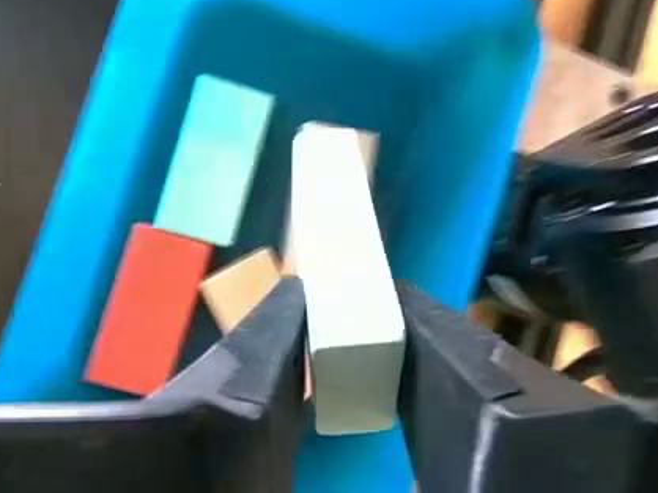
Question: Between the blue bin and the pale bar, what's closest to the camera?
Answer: Closer: the pale bar

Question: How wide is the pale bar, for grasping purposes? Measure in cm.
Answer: Somewhere near 1.6 cm.

